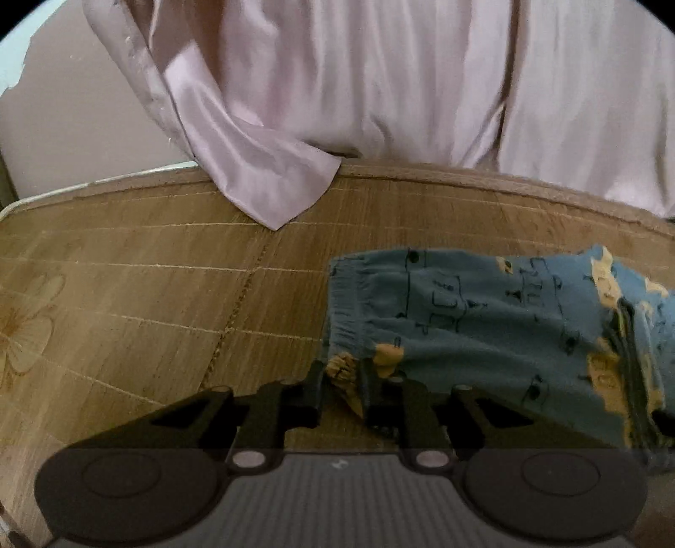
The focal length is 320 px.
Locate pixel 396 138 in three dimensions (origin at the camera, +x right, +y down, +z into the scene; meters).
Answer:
(0.072, -0.204, 0.384)

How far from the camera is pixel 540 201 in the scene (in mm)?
325

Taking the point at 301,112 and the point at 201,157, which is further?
the point at 301,112

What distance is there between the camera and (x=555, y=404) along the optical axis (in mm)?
138

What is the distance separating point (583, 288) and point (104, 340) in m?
0.40

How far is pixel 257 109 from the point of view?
1.144 feet

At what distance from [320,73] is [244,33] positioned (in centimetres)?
11.8

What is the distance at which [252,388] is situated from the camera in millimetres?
178

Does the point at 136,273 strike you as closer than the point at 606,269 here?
No

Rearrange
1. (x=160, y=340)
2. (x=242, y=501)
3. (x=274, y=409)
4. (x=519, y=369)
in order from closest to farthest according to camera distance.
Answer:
(x=242, y=501) → (x=274, y=409) → (x=519, y=369) → (x=160, y=340)

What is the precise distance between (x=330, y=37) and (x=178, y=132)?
20.1cm

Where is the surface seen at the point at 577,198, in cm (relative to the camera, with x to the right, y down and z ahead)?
(33.1, -12.5, 33.0)

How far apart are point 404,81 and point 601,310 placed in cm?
34.1

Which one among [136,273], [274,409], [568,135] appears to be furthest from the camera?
[568,135]

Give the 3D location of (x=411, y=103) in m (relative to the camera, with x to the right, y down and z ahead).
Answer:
(0.088, -0.241, 0.347)

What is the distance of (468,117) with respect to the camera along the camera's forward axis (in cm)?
34.7

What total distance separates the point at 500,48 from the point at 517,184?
18.9 cm

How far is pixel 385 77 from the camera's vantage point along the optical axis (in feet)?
1.06

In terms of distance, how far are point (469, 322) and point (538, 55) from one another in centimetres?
35.4

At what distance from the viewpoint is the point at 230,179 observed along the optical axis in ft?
0.93

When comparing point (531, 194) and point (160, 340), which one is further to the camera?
point (531, 194)

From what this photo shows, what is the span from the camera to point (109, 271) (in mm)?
255

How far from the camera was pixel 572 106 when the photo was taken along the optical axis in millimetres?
275
